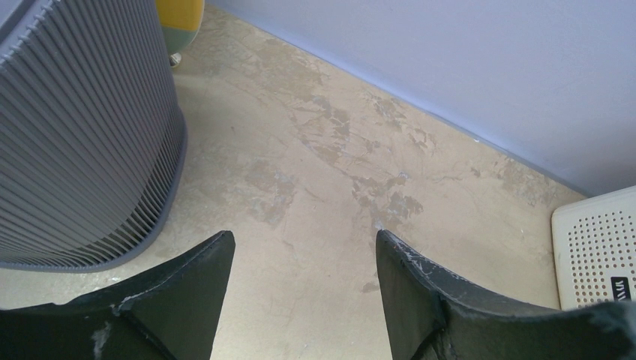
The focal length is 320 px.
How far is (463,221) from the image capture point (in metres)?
0.546

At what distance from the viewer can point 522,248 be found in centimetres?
57.5

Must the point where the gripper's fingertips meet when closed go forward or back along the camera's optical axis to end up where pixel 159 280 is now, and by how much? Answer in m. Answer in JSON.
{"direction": "back", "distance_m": 0.063}

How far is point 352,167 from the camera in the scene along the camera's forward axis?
0.504 meters

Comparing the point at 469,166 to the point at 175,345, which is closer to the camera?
the point at 175,345

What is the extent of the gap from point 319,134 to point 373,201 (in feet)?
0.434

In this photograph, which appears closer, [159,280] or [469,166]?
[159,280]

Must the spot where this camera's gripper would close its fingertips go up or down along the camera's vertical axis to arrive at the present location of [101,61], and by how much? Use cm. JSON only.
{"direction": "up", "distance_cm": 9.8}

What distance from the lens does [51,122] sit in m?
0.164

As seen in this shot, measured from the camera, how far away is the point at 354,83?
55.6cm

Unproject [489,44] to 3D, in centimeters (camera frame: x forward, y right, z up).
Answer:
(46.5, 24.3, 20.2)

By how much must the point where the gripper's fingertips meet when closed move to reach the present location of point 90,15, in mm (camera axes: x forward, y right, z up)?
(23, -117, 114)

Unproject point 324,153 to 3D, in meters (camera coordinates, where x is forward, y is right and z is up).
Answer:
(0.493, 0.003, 0.046)

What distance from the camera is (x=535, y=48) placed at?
1.484 feet

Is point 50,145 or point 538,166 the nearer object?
point 50,145

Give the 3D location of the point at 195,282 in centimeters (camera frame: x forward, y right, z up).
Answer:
(9.9, -3.9, -3.1)

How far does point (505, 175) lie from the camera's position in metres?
0.619

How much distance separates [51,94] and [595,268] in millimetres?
697

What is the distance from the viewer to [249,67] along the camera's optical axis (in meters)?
0.493

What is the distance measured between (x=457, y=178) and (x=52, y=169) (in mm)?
555

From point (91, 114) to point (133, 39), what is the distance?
69mm

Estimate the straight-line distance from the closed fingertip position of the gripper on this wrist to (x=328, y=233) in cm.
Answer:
31.1

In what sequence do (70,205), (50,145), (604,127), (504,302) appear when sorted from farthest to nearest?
(604,127), (70,205), (50,145), (504,302)

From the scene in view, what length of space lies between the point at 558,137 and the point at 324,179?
456mm

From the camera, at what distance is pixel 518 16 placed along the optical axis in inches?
16.53

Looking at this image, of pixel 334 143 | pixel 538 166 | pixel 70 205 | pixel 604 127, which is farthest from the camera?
pixel 538 166

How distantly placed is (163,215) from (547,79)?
1.901 feet
